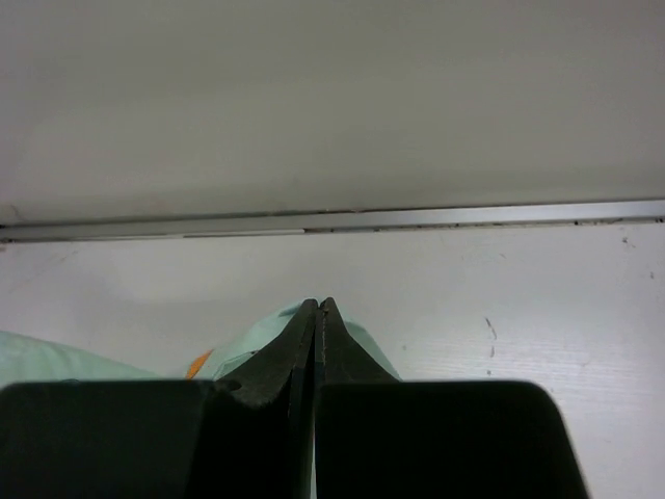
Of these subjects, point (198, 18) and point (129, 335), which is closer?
point (198, 18)

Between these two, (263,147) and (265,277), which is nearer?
(263,147)

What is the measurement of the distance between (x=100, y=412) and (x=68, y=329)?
2.193ft

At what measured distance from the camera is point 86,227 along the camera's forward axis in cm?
66.4

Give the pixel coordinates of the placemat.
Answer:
(249, 337)

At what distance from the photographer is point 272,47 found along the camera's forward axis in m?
0.339

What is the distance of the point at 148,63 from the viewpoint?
364 millimetres

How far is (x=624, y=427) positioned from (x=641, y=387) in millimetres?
44

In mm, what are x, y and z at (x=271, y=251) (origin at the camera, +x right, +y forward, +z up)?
(-85, 557, 2)

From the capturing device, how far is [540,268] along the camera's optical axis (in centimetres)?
46.6

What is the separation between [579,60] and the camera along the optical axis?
327 mm

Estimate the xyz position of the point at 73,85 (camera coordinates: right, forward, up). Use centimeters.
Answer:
(-25.4, 39.5, 16.2)

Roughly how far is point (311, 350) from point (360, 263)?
423 millimetres

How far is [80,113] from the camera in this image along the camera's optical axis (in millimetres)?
431

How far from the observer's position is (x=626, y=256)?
0.450 meters

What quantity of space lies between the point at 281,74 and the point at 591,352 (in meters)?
0.411

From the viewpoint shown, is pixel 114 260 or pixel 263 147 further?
pixel 114 260

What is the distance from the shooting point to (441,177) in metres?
0.485
